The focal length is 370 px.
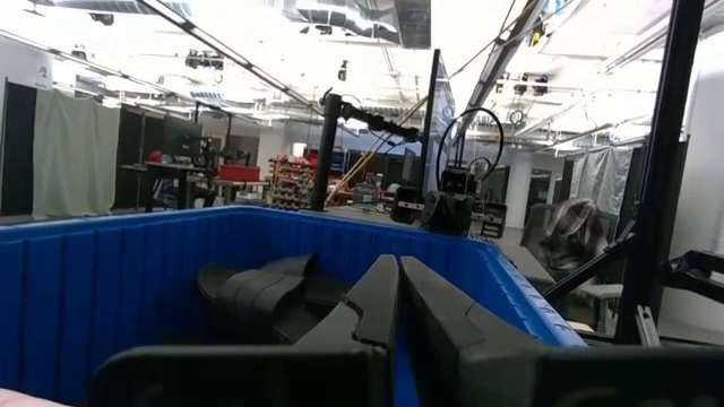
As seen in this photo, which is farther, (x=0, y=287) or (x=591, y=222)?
(x=591, y=222)

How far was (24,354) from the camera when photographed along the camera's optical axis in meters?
0.307

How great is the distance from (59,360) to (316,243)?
35.6cm

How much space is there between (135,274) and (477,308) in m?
0.440

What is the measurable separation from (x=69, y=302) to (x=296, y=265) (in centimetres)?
27.9

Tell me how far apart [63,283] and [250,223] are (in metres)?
0.311

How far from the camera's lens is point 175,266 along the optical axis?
18.39 inches

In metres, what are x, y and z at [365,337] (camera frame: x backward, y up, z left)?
(-0.060, -0.022, 0.000)

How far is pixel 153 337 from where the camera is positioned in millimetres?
439

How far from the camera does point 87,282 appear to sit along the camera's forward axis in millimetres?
354

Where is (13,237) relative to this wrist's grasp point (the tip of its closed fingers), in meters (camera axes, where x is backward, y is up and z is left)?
(-0.181, -0.006, 0.292)

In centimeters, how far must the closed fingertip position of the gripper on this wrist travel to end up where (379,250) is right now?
48.5

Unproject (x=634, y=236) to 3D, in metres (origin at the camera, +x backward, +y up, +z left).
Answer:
(-0.658, -0.054, -0.488)

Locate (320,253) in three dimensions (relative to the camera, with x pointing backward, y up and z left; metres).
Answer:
(-0.617, -0.079, 0.075)

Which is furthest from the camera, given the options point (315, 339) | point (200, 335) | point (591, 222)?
point (591, 222)

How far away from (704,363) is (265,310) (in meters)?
0.454

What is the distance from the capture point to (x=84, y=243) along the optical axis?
34.7 cm

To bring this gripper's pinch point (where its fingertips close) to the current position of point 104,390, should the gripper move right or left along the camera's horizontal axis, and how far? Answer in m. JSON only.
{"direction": "left", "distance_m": 0.036}

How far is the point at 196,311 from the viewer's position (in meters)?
0.508

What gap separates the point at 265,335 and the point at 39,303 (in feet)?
0.715

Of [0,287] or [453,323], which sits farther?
[0,287]

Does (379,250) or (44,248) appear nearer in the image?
(44,248)

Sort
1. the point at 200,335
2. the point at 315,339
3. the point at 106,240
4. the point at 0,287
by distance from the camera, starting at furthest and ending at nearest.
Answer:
the point at 200,335
the point at 106,240
the point at 0,287
the point at 315,339

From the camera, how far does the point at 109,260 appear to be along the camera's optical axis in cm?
37.5

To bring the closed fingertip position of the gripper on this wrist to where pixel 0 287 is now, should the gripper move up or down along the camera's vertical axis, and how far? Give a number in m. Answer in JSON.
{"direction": "down", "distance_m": 0.044}

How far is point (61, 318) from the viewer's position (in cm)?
33.3

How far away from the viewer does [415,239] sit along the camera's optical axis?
573 millimetres
